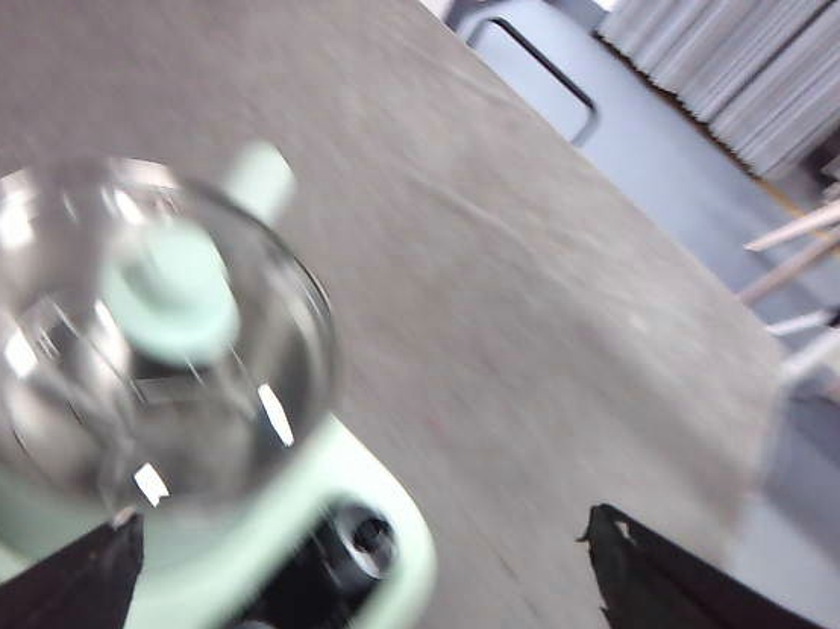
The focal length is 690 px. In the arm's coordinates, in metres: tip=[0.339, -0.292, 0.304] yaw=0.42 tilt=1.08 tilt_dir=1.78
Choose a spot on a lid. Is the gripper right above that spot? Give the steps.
Lid: pixel (129, 335)
Where the gripper would land: below the picture
Offset right in the picture ≈ -0.053 m
Offset up in the picture ≈ 0.111 m
Picture right, in the arm's axes = (cos(yaw), sin(yaw)) = (cos(0.42), sin(0.42)) = (0.913, 0.408)
Picture up, in the arm's axes = (-sin(yaw), cos(yaw)) = (-0.408, 0.913)
Move = offset right × picture right + offset up × picture up = -0.053 × (0.913, 0.408) + 0.111 × (-0.408, 0.913) = (-0.094, 0.080) m
Goal = tip + move = (0.339, -0.292) + (-0.094, 0.080) = (0.245, -0.212) m
Length of the move = √((-0.094)² + 0.080²) = 0.123 m
Lined up (within 0.02 m)? 0.123 ≥ 0.02, so no
